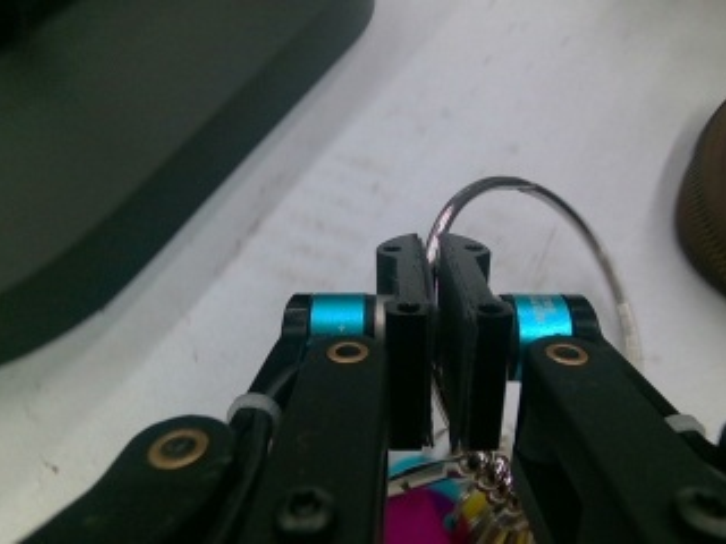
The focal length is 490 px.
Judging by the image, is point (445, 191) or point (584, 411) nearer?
point (584, 411)

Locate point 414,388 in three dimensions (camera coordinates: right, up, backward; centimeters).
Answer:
(0.9, -2.1, -8.6)

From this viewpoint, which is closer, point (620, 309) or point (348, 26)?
point (620, 309)

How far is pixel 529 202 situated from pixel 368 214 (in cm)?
6.1

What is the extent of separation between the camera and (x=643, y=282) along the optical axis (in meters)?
0.166

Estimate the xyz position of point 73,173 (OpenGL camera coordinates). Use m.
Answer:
(-0.111, 0.038, -0.193)

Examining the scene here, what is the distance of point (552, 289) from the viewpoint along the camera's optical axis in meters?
0.165

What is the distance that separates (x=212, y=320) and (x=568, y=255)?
0.407 ft

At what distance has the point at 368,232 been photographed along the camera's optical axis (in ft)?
0.583

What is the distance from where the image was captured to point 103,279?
15.8 cm

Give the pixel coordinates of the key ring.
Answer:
(538, 223)

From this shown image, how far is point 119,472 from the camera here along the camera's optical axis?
0.056 metres

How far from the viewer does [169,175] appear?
6.35 inches

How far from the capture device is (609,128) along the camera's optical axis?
20.3cm

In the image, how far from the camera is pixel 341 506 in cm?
4.8

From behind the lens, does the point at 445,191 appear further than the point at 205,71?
No

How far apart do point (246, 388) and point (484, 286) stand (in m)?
0.089

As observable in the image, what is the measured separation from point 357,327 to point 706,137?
0.539 feet
